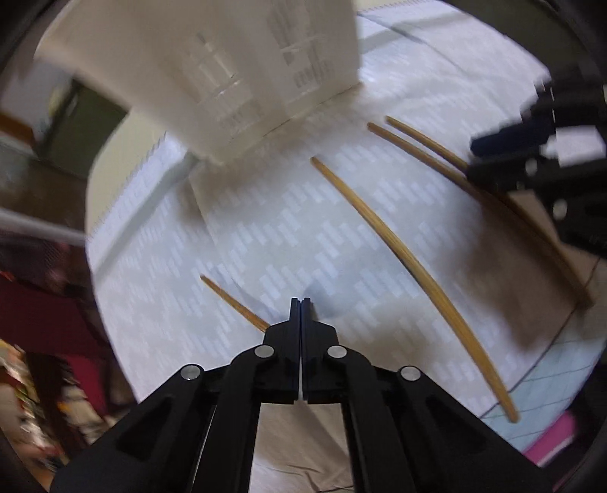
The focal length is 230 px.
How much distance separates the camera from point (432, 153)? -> In this image, the depth of point (432, 153) is roughly 11.6 cm.
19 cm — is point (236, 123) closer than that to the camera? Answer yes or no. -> yes
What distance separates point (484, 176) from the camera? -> From where the picture was taken, point (484, 176) is about 10.0 cm away.
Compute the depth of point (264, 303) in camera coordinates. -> Point (264, 303) is at a depth of 13.1 cm.
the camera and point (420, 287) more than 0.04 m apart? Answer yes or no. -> yes
